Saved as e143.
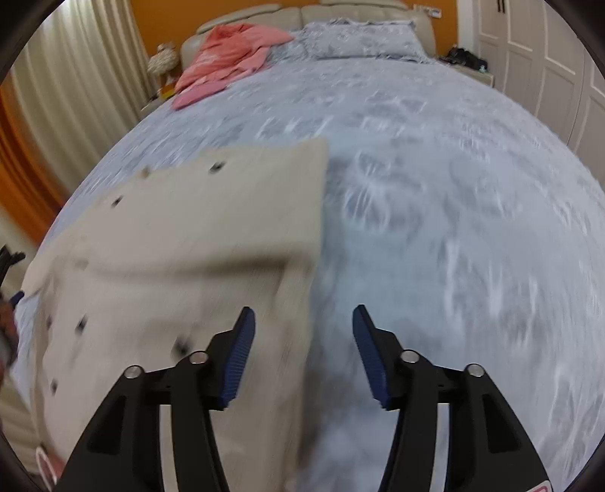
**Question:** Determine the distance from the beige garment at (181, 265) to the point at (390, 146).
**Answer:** Roughly 0.300m

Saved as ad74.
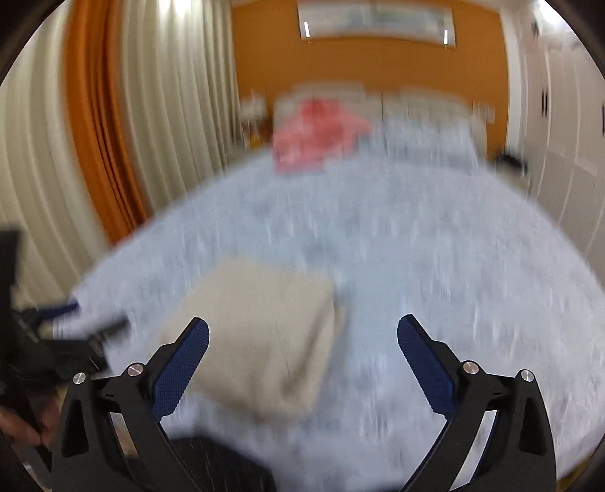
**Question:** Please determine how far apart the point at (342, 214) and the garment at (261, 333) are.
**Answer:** Roughly 0.485m

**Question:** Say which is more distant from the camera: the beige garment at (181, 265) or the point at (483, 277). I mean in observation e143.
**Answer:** The beige garment at (181, 265)

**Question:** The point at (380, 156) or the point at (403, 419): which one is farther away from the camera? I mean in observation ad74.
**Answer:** The point at (380, 156)

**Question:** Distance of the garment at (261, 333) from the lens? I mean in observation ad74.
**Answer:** Roughly 0.287m

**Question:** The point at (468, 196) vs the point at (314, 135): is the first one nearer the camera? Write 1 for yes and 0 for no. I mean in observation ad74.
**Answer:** 1

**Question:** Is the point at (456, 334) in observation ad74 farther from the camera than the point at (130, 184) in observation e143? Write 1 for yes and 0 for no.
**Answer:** 0

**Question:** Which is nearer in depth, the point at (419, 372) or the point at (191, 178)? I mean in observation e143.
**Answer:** The point at (419, 372)

